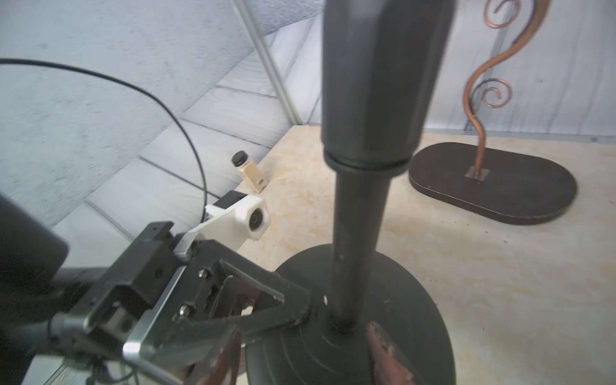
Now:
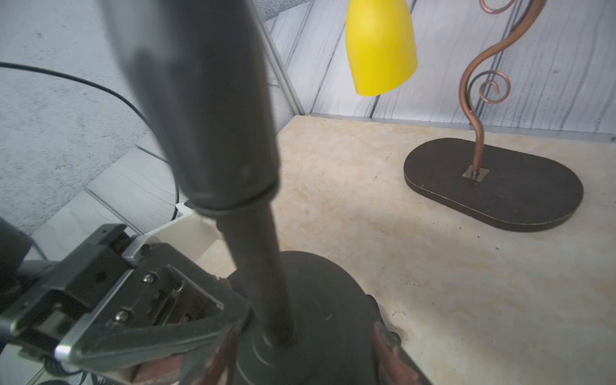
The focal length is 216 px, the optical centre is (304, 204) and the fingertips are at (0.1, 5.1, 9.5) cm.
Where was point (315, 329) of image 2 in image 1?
[374, 315]
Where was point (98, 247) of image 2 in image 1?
[154, 243]
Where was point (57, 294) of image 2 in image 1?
[121, 290]
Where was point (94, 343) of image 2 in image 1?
[165, 337]
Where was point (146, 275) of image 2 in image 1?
[200, 271]
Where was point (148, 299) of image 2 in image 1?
[205, 293]
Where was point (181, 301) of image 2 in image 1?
[223, 300]
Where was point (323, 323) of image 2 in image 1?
[384, 307]
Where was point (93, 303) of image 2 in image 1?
[153, 300]
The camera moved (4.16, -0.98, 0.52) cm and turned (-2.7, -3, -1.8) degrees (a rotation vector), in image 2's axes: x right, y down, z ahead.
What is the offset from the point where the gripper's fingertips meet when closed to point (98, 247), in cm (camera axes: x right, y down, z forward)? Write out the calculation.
In image 1: (154, 243)
Lens distortion: small
Without the rotation = (154, 243) rotated by (2.7, 3, 1.8) degrees = (170, 227)
Shift in x = 170 - 98 = 72 px
Pixels from centre = 170 - 304 = -134 px
Depth = (focal length · move right - pixels from centre · move ahead) / shift = (216 · 4.16 - (-134) · 0.52) / 72 = (898.56 - (-69.68)) / 72 = 968.24 / 72 = 13.4 cm
Right of the camera ≈ -12.8 cm
Down from the camera ≈ 2.5 cm
Offset = (right, down, depth) - fingertips = (-12.8, 2.5, 13.4) - (0.1, 5.1, 9.5) = (-12.9, -2.6, 3.9) cm
Is that point where the fingertips would close? no
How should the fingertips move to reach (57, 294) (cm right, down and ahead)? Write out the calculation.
In image 1: (121, 290)
Lens distortion: small
Without the rotation = (121, 290) rotated by (2.7, 3, 1.8) degrees = (140, 270)
Shift in x = 140 - 57 = 83 px
Pixels from centre = 140 - 304 = -164 px
Depth = (focal length · move right - pixels from centre · move ahead) / shift = (216 · 4.16 - (-164) · 0.52) / 83 = (898.56 - (-85.28)) / 83 = 983.84 / 83 = 11.9 cm
Right of the camera ≈ -13.7 cm
Down from the camera ≈ 4.6 cm
Offset = (right, down, depth) - fingertips = (-13.7, 4.6, 11.9) - (0.1, 5.1, 9.5) = (-13.8, -0.5, 2.4) cm
Is that point where the fingertips would close? no
